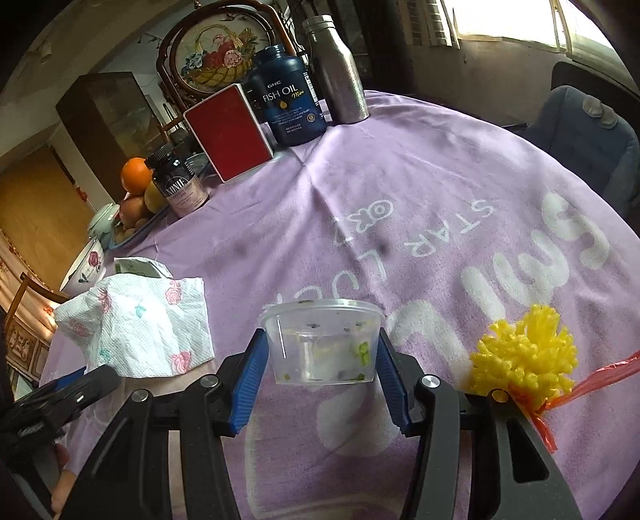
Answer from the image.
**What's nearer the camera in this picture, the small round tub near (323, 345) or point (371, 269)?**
The small round tub near (323, 345) is closest.

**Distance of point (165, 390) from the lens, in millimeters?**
147 millimeters, roughly.

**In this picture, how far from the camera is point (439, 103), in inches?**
Looks like 40.0 inches.

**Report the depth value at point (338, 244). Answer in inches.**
Depth: 7.2 inches.

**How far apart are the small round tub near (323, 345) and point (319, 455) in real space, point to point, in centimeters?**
It comes to 5.8 centimeters.

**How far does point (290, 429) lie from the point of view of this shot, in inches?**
Roughly 4.3 inches.

